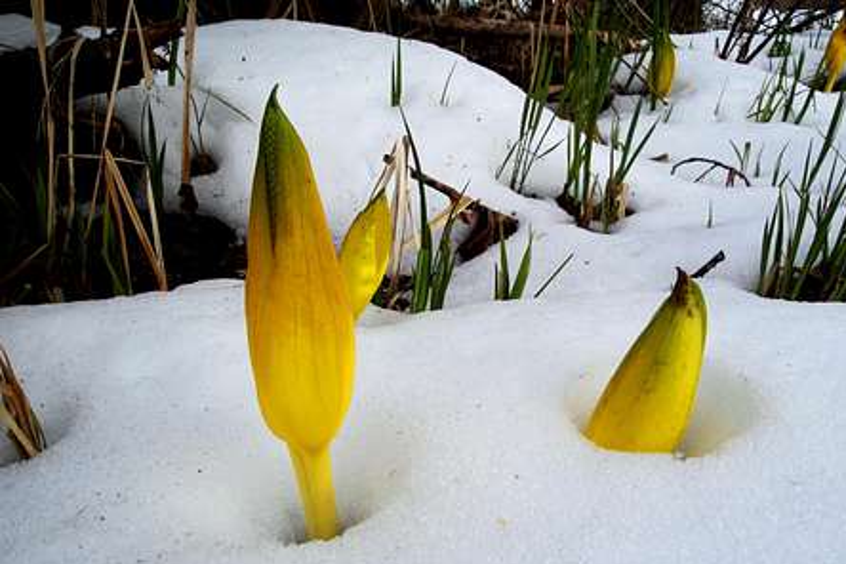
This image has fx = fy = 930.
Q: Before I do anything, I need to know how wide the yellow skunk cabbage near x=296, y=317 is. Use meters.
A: 0.05 meters or so.
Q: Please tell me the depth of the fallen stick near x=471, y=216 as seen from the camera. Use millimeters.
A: 851 millimeters.
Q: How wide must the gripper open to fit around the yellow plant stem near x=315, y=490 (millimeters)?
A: 17 millimeters or so.
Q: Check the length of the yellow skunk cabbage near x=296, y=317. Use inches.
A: Approximately 8 inches.
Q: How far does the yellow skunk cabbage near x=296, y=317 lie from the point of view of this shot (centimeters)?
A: The camera is 43 centimeters from the yellow skunk cabbage near x=296, y=317.
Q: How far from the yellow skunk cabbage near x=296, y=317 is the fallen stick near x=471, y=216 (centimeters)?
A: About 44 centimeters apart.
